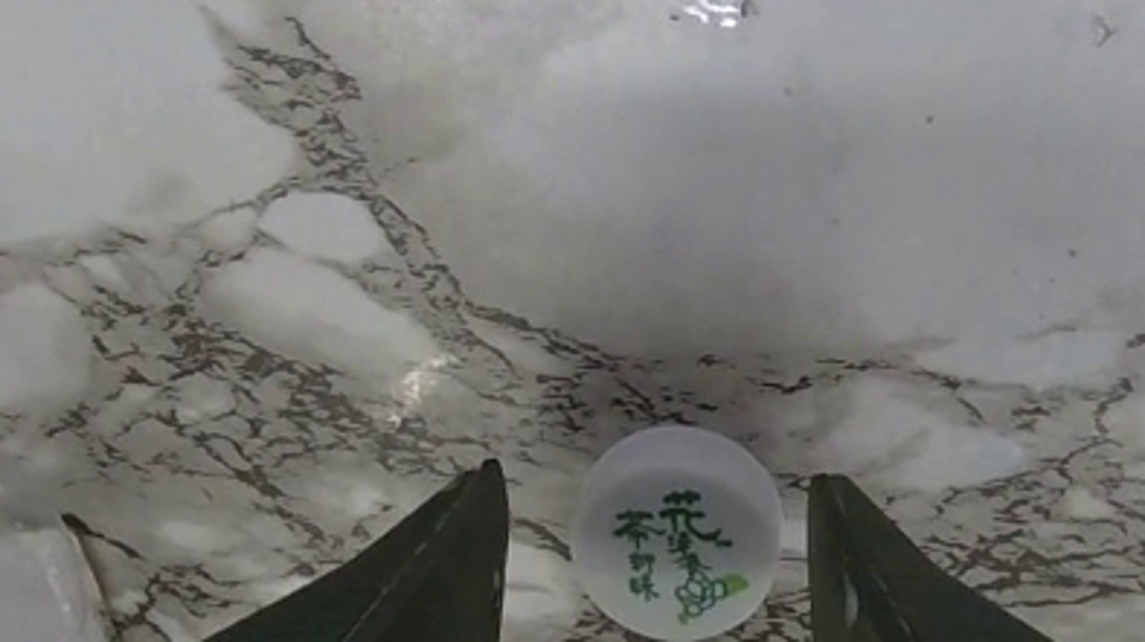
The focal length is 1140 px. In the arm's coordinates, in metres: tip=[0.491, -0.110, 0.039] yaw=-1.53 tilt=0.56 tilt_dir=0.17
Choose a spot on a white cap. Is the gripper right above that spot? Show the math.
White cap: at (675, 541)
Spot straight below the gripper: (655, 498)
Error right in the picture ≈ 0.003 m
Error up in the picture ≈ -0.005 m
Picture right, in the arm's axes = (cos(yaw), sin(yaw)) = (cos(-1.53), sin(-1.53)) = (0.041, -0.999)
Picture up, in the arm's axes = (-sin(yaw), cos(yaw)) = (0.999, 0.041)
Move = error right × picture right + error up × picture up = 0.003 × (0.041, -0.999) + (-0.005) × (0.999, 0.041) = (-0.005, -0.003) m
New position = tip + move = (0.491, -0.110) + (-0.005, -0.003) = (0.486, -0.113) m
Distance to move = √((-0.005)² + (-0.003)²) = 0.006 m
Lined up (within 0.02 m)? 0.006 < 0.02, so yes
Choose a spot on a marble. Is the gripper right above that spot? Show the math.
Marble: at (1036, 85)
Spot straight below the gripper: (655, 498)
Error right in the picture ≈ 0.047 m
Error up in the picture ≈ 0.052 m
Picture right, in the arm's axes = (cos(yaw), sin(yaw)) = (cos(-1.53), sin(-1.53)) = (0.041, -0.999)
Picture up, in the arm's axes = (-sin(yaw), cos(yaw)) = (0.999, 0.041)
Move = error right × picture right + error up × picture up = 0.047 × (0.041, -0.999) + 0.052 × (0.999, 0.041) = (0.054, -0.045) m
New position = tip + move = (0.491, -0.110) + (0.054, -0.045) = (0.545, -0.155) m
Distance to move = √(0.054² + (-0.045)²) = 0.070 m
Lined up (within 0.02 m)? 0.070 ≥ 0.02, so no
